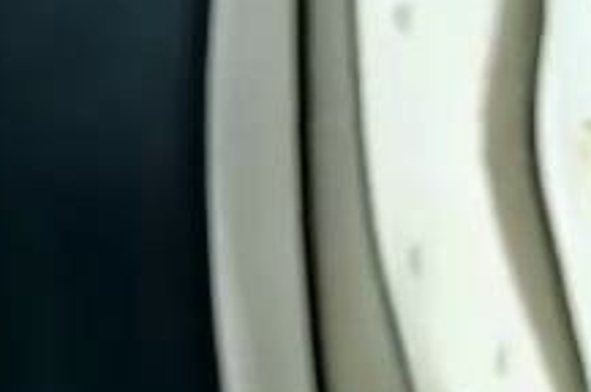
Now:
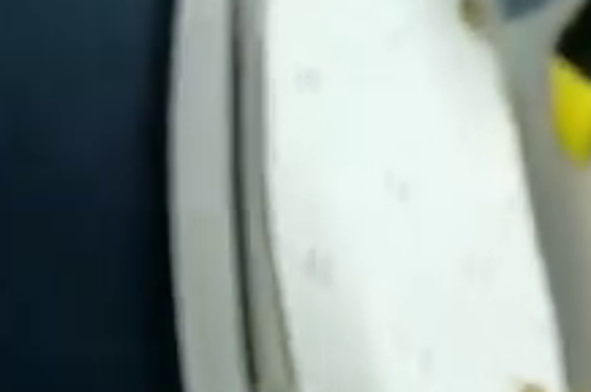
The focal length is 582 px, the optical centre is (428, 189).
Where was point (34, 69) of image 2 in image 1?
out of view
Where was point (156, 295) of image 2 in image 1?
[197, 279]
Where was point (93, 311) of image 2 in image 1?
[117, 297]
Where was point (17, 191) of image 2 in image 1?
[27, 143]
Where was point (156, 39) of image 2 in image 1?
out of view
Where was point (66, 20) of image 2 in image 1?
out of view
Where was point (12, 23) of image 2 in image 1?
out of view
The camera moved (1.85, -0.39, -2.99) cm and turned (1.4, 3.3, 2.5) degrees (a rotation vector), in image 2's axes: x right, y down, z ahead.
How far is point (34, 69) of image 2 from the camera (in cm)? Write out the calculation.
In image 1: out of view, so can't triangulate
Depth by eye ≈ 13.5 cm
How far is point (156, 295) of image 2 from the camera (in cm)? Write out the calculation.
In image 1: (197, 279)
Lens distortion: too large to triangulate
Depth by eye ≈ 15.2 cm
